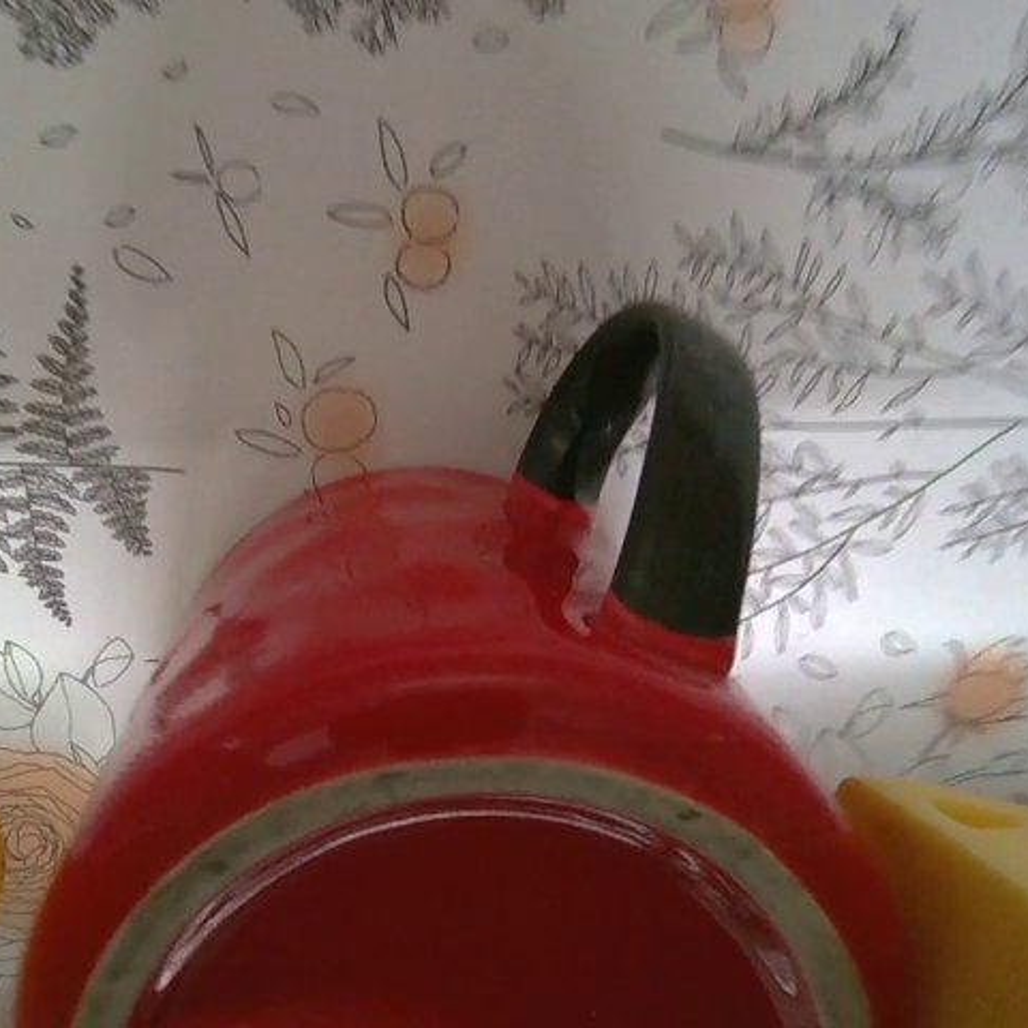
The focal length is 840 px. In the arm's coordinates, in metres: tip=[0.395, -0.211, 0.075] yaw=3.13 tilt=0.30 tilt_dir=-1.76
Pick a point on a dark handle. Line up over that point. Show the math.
Dark handle: pixel (669, 493)
Going straight down, the gripper lands at: (413, 820)
Offset right in the image ≈ 0.025 m
Offset up in the image ≈ 0.037 m
Image right, in the arm's axes = (cos(yaw), sin(yaw)) = (cos(3.13), sin(3.13)) = (-1.000, 0.012)
Image up, in the arm's axes = (-sin(yaw), cos(yaw)) = (-0.012, -1.000)
Move = offset right × image right + offset up × image up = 0.025 × (-1.000, 0.012) + 0.037 × (-0.012, -1.000) = (-0.025, -0.037) m
Target = tip + move = (0.395, -0.211) + (-0.025, -0.037) = (0.370, -0.248) m
Length of the move = √((-0.025)² + (-0.037)²) = 0.045 m
Lined up to begin with (within 0.02 m)? 0.045 ≥ 0.02, so no
